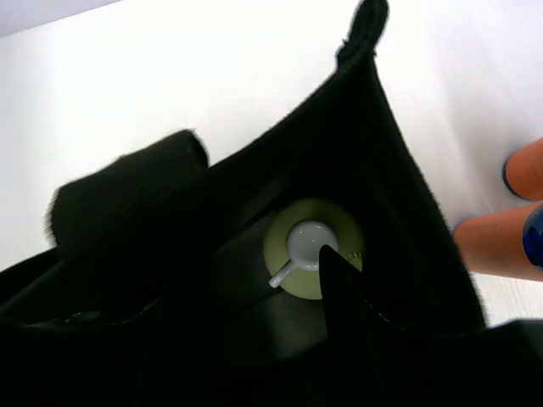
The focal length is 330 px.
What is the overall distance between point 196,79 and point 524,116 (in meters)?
0.37

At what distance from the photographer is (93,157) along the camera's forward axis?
40.8 centimetres

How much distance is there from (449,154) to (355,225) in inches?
7.29

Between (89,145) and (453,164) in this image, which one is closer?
(453,164)

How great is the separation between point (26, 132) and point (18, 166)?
0.150ft

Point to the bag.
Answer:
[386,153]

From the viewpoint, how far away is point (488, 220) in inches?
10.93

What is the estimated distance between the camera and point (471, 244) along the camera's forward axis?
29.3 cm

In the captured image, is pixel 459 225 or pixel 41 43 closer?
pixel 459 225

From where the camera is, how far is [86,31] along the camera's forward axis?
43.9cm

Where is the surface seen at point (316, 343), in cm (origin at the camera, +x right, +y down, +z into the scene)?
(4.4, 13.7, 32.9)

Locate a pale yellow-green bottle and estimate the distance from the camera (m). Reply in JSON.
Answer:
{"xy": [312, 246], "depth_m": 0.189}

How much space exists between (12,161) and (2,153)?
21 millimetres

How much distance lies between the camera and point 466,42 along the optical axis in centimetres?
36.5

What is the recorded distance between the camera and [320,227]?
0.627ft

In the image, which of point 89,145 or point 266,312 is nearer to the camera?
point 266,312

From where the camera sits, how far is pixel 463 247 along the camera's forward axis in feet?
1.01

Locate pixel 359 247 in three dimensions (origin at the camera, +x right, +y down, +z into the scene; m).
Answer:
(0.062, 0.029, 0.235)

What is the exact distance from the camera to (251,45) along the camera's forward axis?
400 millimetres
